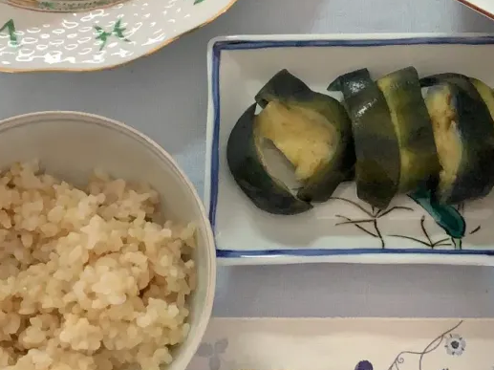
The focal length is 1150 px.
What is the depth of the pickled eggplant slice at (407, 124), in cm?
43.7
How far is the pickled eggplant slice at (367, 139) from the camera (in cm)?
43.4
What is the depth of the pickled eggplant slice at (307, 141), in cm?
44.4
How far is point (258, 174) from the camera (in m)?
0.439
